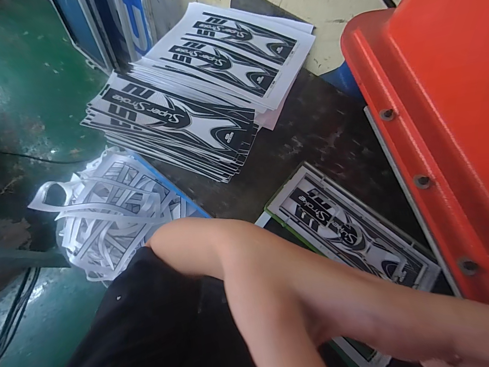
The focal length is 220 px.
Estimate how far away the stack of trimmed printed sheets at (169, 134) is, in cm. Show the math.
Edges: (89, 101), (247, 156)
Physical span: about 32.3 cm
Span in the image = sqrt((247 - 89)^2 + (156 - 101)^2) = 167 px
Depth = focal length * physical span / span in the image = 220 * 32.3 / 167 = 42.6 cm
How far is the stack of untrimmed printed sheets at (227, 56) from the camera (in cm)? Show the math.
Edges: (166, 33), (295, 77)
Physical span: about 32.7 cm
Span in the image = sqrt((295 - 166)^2 + (77 - 33)^2) = 136 px
Depth = focal length * physical span / span in the image = 220 * 32.7 / 136 = 52.9 cm
